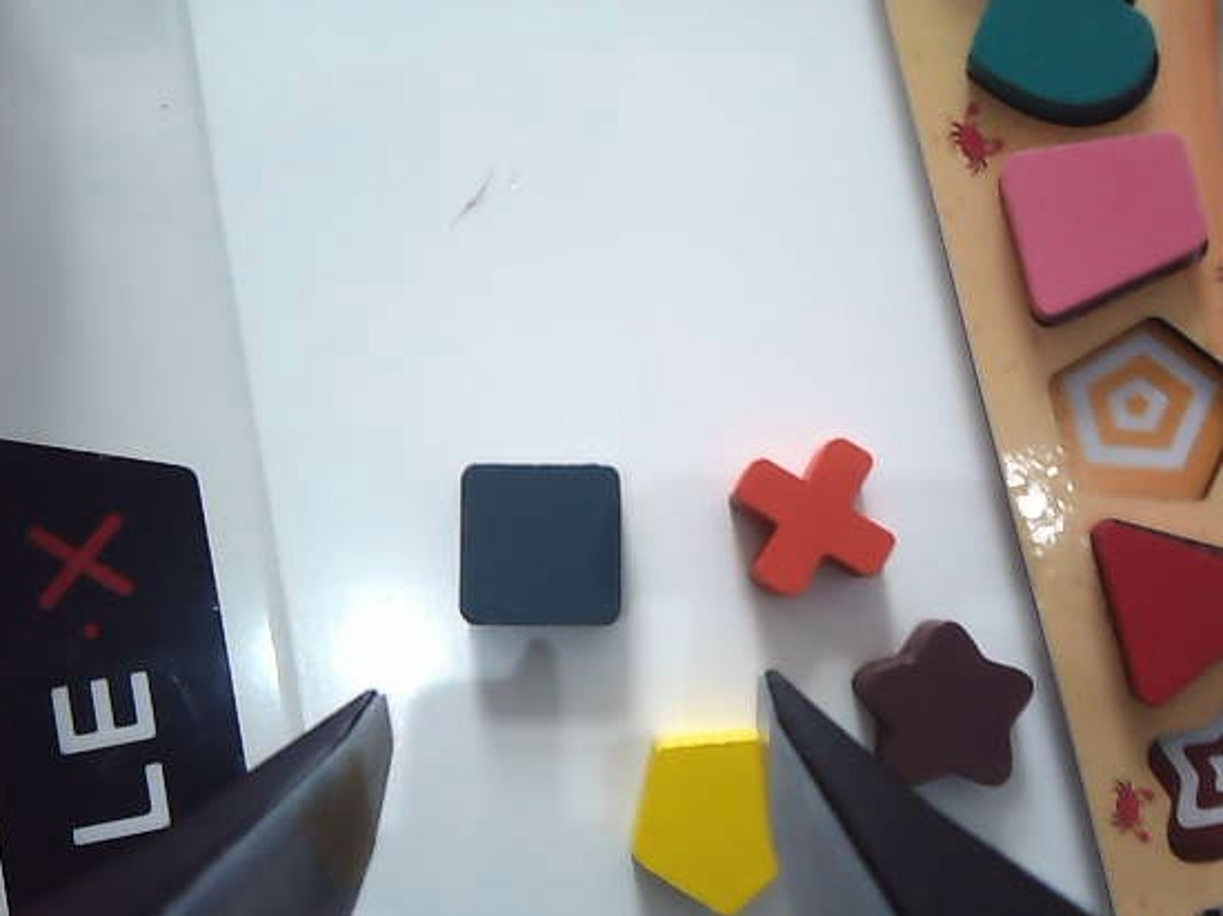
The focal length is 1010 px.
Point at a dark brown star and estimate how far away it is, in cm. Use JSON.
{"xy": [946, 703], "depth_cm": 21.4}
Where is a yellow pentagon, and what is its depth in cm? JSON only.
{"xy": [708, 825], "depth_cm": 20.7}
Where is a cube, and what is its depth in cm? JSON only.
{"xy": [541, 545], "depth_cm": 21.0}
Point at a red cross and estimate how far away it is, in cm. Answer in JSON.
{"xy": [812, 519], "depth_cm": 21.5}
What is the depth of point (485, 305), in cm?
22.9
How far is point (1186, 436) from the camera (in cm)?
21.3
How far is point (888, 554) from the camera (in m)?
0.215
